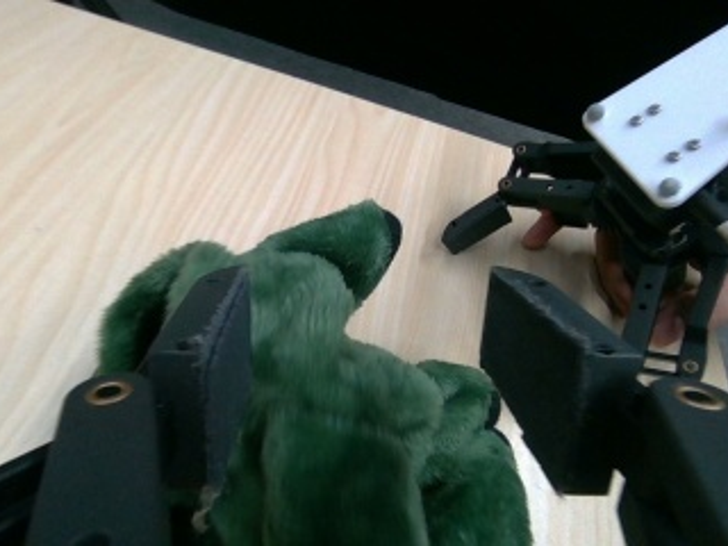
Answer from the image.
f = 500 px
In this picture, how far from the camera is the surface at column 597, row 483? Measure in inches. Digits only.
3.1
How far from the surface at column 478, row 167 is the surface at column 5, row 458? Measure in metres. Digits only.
0.327
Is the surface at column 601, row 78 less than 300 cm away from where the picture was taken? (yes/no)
Yes
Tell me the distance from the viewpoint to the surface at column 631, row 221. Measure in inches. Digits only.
9.4
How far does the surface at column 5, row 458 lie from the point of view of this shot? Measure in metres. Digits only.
0.184
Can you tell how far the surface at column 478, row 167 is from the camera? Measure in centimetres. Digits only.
36.8
